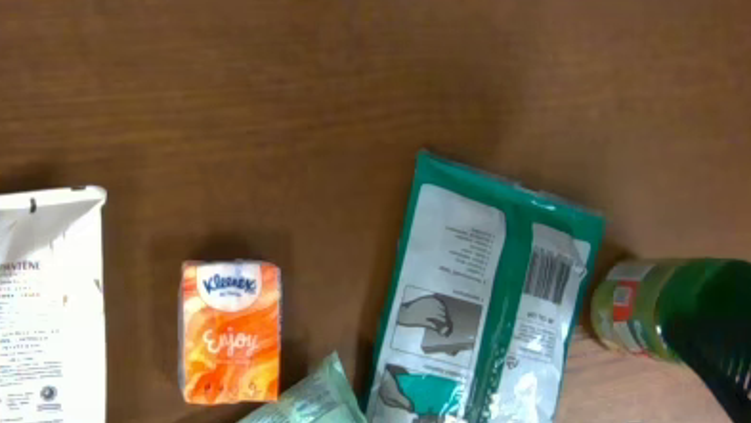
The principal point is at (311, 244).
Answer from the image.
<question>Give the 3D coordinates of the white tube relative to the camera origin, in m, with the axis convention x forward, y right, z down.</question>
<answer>0.311, -0.137, -0.007</answer>
